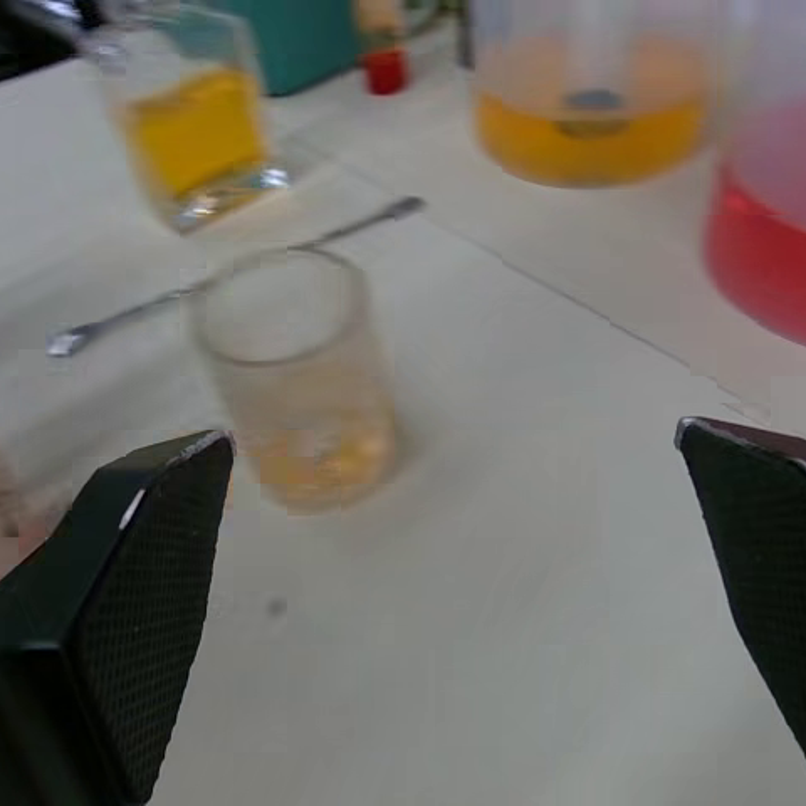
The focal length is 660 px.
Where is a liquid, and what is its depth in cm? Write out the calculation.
Pixel: (598, 155)
Edges: (475, 113), (705, 110)
Size in the image = sqrt((705 - 475)^2 + (113 - 110)^2) = 230 px
True size ≈ 15.3 cm
Depth = focal length * true size / size in the image = 660 * 15.3 / 230 = 43.9 cm
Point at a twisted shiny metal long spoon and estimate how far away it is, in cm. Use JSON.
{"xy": [68, 343], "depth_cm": 37.7}
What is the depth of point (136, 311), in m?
0.394
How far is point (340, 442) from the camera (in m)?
0.263
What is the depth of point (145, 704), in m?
0.068
